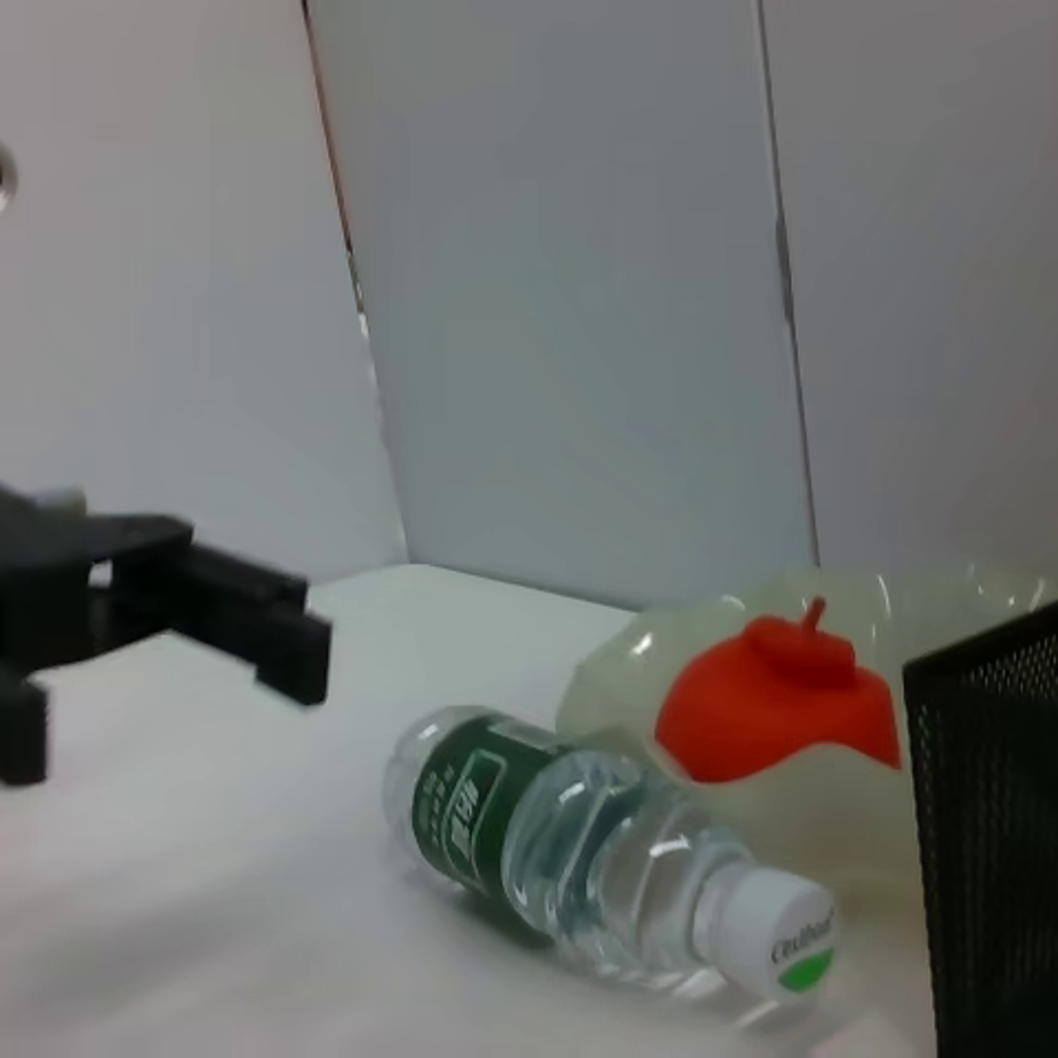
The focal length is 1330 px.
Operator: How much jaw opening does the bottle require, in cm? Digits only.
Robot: 6.1
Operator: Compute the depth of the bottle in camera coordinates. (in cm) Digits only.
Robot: 38.6
